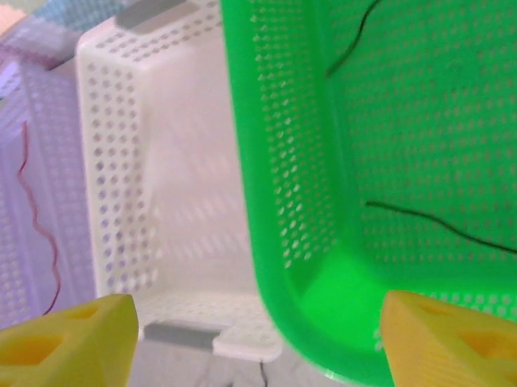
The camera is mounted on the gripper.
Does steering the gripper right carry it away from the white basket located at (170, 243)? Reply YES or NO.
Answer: YES.
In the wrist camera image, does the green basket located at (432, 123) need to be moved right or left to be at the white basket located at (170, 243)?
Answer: Left.
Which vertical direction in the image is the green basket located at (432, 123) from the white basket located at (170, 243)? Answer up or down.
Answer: Up.
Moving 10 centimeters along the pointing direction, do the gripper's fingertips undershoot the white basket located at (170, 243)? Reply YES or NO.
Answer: YES.
